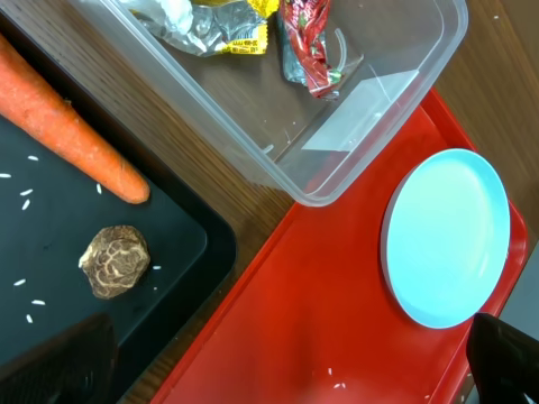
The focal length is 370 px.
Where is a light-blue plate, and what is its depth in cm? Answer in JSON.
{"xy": [447, 225], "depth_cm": 39.4}
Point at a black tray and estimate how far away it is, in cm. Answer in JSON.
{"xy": [43, 235], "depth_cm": 22.4}
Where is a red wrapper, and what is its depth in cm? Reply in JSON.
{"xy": [302, 33], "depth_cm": 28.1}
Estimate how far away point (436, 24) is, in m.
0.254
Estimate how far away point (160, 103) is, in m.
0.252
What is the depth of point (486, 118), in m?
0.419
